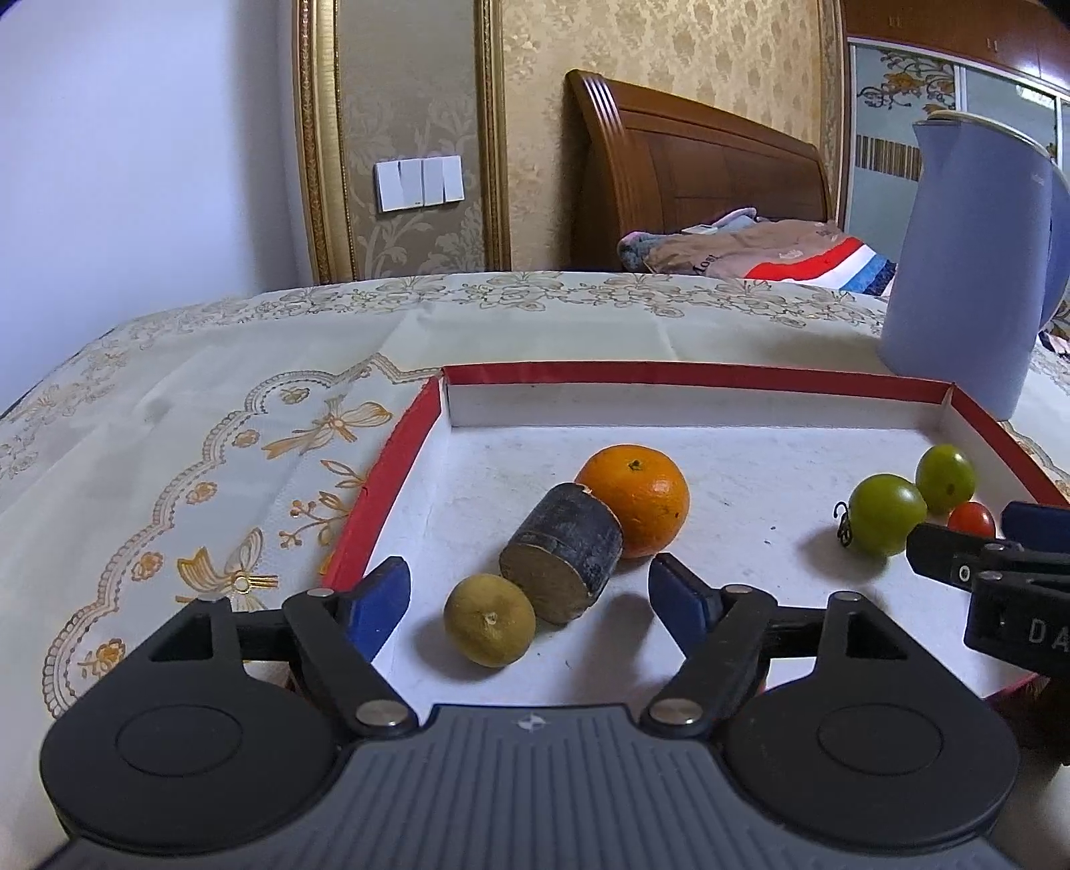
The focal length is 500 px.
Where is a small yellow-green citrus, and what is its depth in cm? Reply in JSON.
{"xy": [490, 620], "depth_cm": 13.4}
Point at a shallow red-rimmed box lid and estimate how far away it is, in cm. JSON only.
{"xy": [395, 462], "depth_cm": 18.6}
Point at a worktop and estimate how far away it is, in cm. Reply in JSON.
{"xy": [201, 415], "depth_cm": 28.2}
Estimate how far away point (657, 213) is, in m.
1.116
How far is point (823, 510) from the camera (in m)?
0.195
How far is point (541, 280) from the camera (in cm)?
49.6
